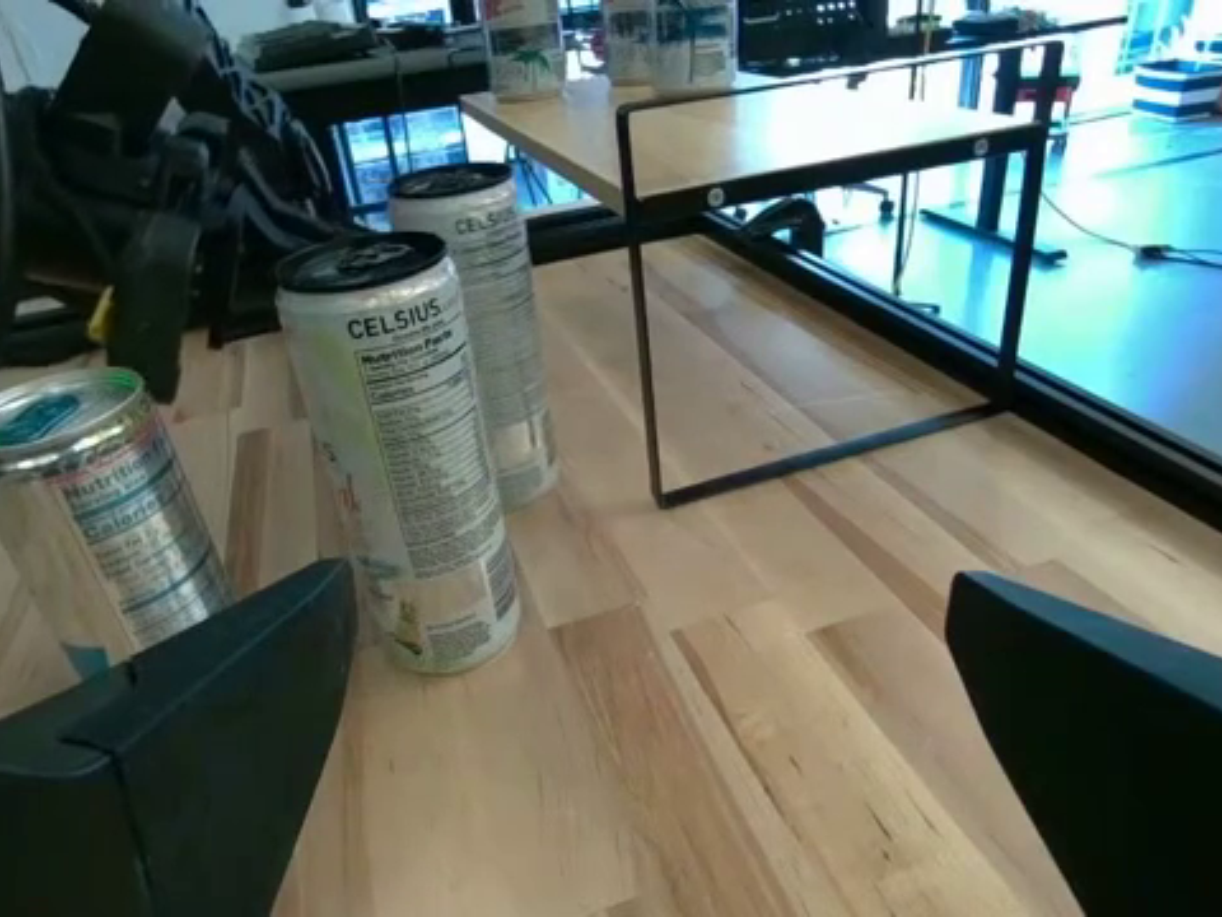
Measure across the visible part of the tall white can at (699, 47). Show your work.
Physical size ≈ 5.1 cm
Opposite edges: (653, 47), (734, 47)
Apparent size = 734 - 653 = 81 px
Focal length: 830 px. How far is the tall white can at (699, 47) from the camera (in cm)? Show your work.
Depth = focal length × physical size / apparent size = 830 × 5.1 / 81 = 52.3 cm
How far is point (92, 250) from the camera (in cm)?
29.3
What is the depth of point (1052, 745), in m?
0.090
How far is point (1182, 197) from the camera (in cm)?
339.4
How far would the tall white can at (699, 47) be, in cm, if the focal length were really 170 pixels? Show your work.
Depth = focal length × physical size / apparent size = 170 × 5.1 / 81 = 10.7 cm
